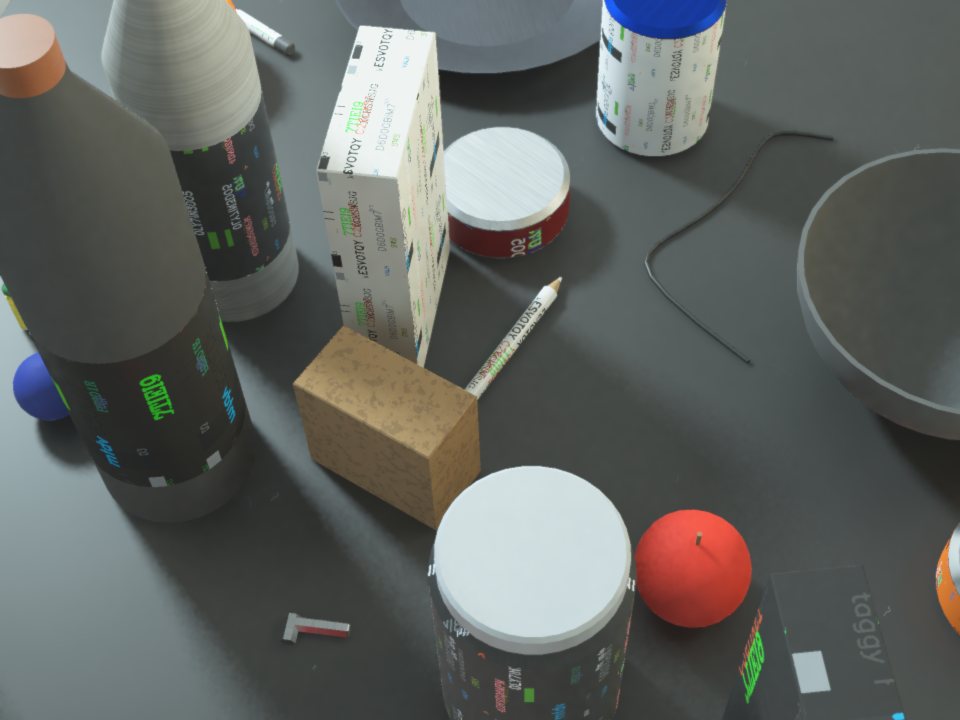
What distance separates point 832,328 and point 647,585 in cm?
20.9

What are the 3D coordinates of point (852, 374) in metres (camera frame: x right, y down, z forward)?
(0.195, 0.008, 0.732)

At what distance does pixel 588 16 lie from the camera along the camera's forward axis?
973 millimetres

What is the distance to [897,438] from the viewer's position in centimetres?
78.7

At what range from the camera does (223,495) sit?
768 millimetres

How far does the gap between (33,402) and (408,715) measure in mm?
275

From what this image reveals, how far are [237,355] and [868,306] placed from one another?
37.6cm

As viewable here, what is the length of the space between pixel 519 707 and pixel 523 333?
0.893ft

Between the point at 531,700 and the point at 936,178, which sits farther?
the point at 936,178

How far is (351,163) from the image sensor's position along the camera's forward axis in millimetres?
675

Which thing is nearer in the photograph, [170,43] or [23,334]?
[170,43]

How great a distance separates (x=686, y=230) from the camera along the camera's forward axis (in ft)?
2.88

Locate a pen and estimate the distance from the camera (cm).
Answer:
(513,339), 82.1 cm

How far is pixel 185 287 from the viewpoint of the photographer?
2.096 ft

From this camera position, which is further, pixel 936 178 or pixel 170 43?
pixel 936 178

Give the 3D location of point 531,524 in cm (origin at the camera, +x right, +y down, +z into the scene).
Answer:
(2.2, 6.9, 59.0)

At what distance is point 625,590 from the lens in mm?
584

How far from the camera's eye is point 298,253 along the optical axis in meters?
0.87
